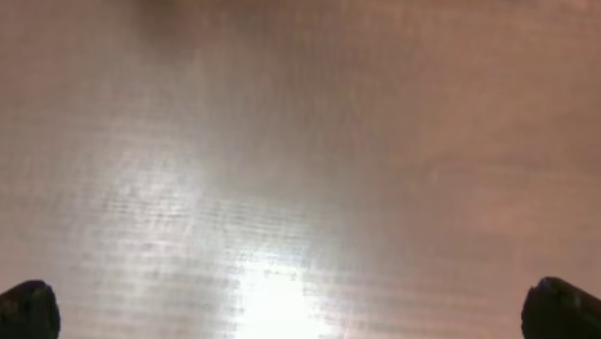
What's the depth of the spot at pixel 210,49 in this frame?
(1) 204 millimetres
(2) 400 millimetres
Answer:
1
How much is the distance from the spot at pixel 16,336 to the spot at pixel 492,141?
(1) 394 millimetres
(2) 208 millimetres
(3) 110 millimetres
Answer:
2
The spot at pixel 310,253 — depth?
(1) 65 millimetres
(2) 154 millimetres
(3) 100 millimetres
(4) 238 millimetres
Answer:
4
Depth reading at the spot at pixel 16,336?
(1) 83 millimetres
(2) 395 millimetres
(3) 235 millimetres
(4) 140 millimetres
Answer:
1
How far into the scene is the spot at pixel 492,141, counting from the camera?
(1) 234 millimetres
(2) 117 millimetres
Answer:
1
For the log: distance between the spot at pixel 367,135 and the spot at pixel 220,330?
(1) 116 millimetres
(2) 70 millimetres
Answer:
1
